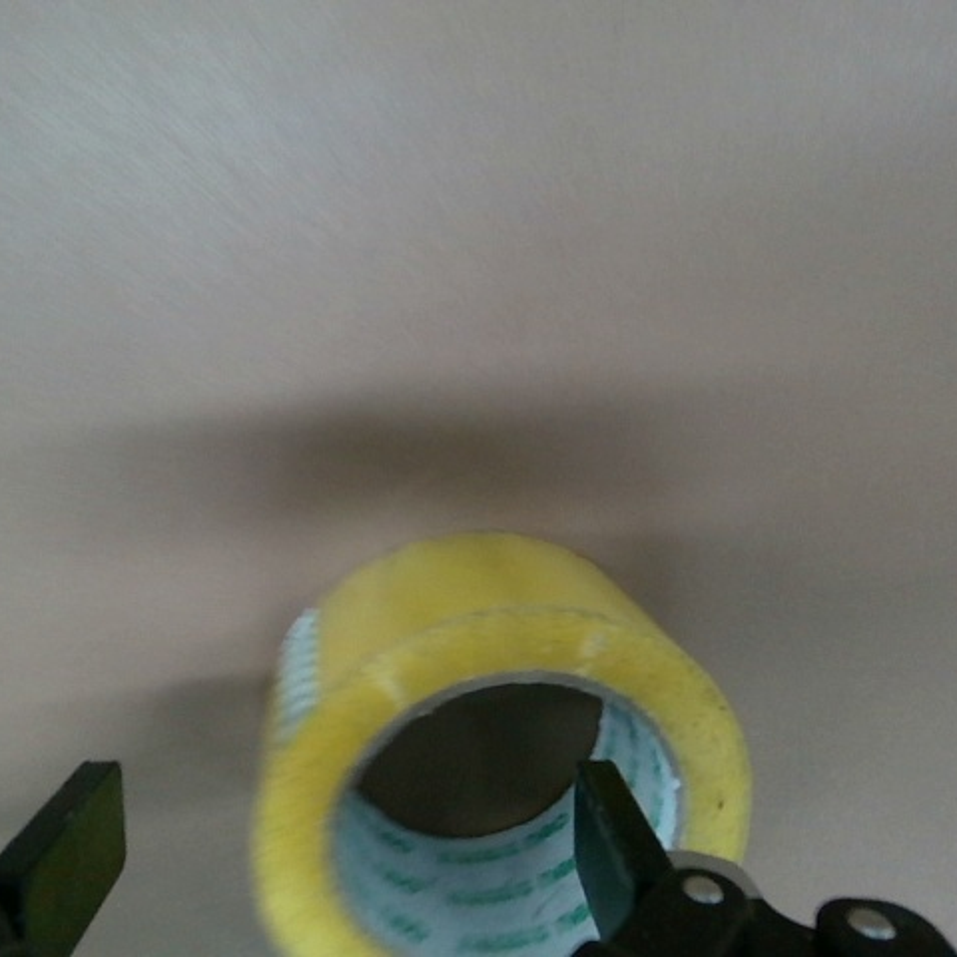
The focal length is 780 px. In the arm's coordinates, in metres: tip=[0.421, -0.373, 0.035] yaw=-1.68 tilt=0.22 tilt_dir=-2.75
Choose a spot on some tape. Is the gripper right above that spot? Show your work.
Tape: pixel (453, 617)
Spot straight below the gripper: (350, 779)
Error right in the image ≈ 0.021 m
Error up in the image ≈ 0.040 m
Image right, in the arm's axes = (cos(yaw), sin(yaw)) = (cos(-1.68), sin(-1.68)) = (-0.109, -0.994)
Image up, in the arm's axes = (-sin(yaw), cos(yaw)) = (0.994, -0.109)
Move = error right × image right + error up × image up = 0.021 × (-0.109, -0.994) + 0.040 × (0.994, -0.109) = (0.037, -0.025) m
Goal = tip + move = (0.421, -0.373) + (0.037, -0.025) = (0.458, -0.398) m
Distance to move = √(0.037² + (-0.025)²) = 0.045 m
Lined up (within 0.02 m)? 0.045 ≥ 0.02, so no
